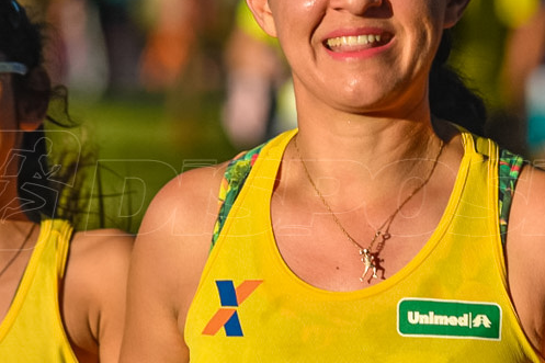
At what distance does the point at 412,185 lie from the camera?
5304 mm

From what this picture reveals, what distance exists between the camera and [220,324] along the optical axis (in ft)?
16.5

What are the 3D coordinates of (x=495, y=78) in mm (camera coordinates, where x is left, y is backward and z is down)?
(-1368, -19603, -634)

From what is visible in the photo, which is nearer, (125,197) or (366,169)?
(366,169)

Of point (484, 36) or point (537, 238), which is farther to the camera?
point (484, 36)

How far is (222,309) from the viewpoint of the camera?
5038 millimetres

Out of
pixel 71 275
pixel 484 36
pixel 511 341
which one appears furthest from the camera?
pixel 484 36

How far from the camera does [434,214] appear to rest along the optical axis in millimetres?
5163

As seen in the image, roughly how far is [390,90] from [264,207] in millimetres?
287

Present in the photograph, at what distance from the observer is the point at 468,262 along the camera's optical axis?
16.3 ft

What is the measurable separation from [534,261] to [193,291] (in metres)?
0.57

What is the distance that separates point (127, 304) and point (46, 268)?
479 mm

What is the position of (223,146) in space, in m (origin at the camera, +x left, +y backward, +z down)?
(0.43, -27.88, -0.31)

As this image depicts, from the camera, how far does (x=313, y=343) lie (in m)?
4.92

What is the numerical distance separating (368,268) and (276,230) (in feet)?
0.60

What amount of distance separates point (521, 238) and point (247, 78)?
17808mm

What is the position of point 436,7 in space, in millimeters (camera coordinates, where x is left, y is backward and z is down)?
(-266, -5168, -282)

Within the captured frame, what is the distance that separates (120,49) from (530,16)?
30.7m

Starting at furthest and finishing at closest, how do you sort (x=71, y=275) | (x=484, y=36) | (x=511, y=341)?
(x=484, y=36), (x=71, y=275), (x=511, y=341)

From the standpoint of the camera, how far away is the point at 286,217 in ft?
17.2

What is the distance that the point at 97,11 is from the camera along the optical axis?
4276 cm

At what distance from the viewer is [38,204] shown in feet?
20.2
